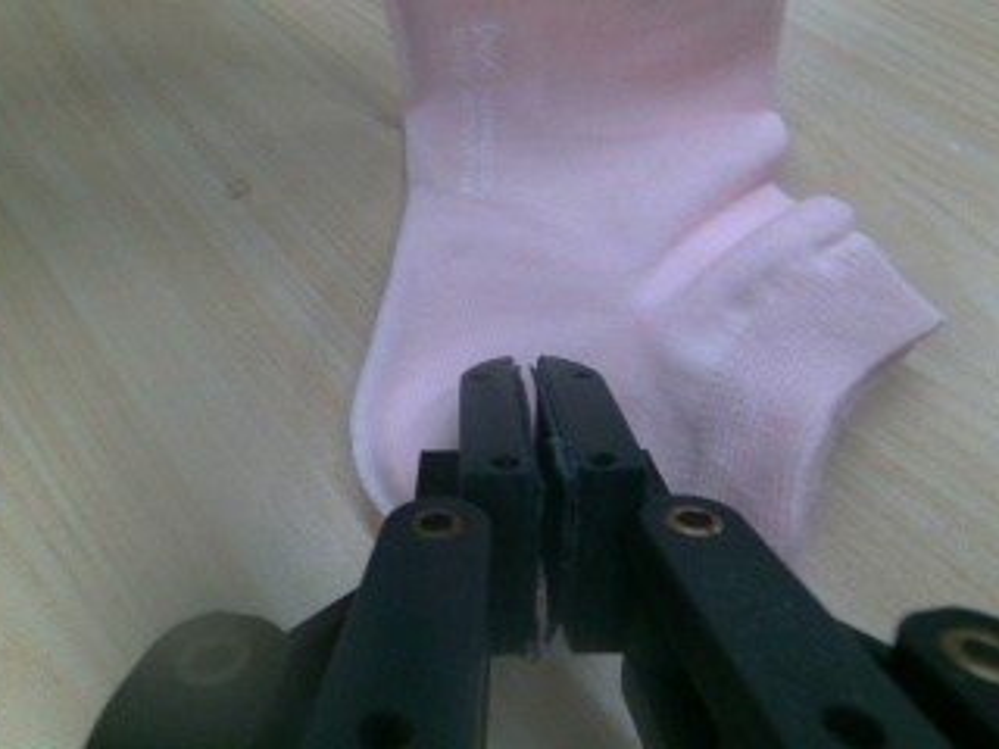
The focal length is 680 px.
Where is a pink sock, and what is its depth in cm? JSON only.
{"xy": [607, 248], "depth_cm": 13.0}
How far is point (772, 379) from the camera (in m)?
0.098
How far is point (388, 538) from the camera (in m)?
0.065
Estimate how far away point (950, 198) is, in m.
0.145
